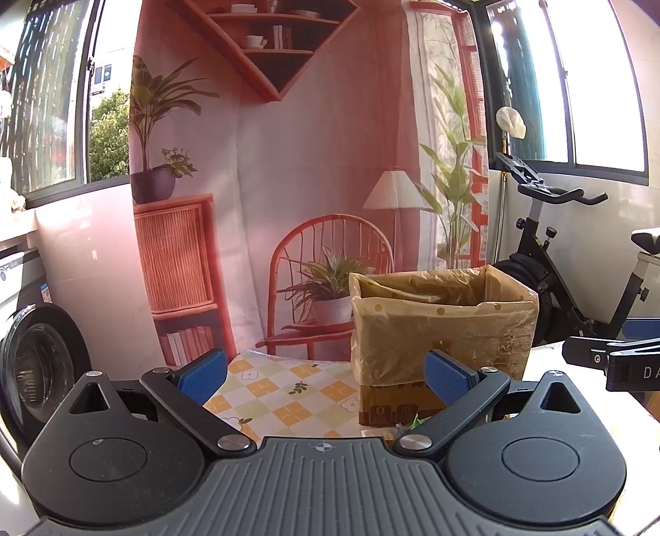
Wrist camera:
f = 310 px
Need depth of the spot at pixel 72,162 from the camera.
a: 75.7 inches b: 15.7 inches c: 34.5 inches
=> c
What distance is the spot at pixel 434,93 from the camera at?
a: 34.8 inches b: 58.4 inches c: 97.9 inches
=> a
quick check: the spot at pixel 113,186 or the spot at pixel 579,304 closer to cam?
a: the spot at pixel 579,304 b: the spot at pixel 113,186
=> b
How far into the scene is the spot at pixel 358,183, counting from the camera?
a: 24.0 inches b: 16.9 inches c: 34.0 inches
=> c
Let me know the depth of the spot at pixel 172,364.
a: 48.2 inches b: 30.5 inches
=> b
